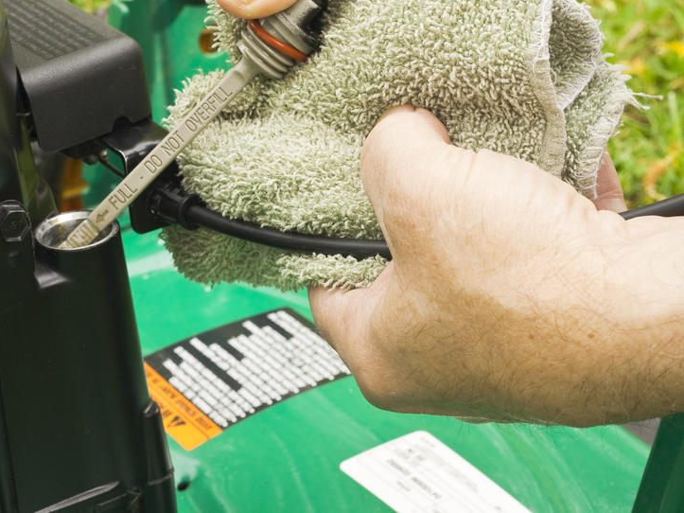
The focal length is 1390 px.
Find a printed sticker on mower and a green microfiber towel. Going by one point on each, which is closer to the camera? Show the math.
Printed sticker on mower: at (236, 372), depth ~ 71.4 cm
Green microfiber towel: at (383, 59), depth ~ 50.2 cm
Compare the depths: 50.2 < 71.4
Closer: green microfiber towel
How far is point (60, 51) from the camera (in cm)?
53.6
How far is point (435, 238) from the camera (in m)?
0.464
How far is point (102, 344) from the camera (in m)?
0.524
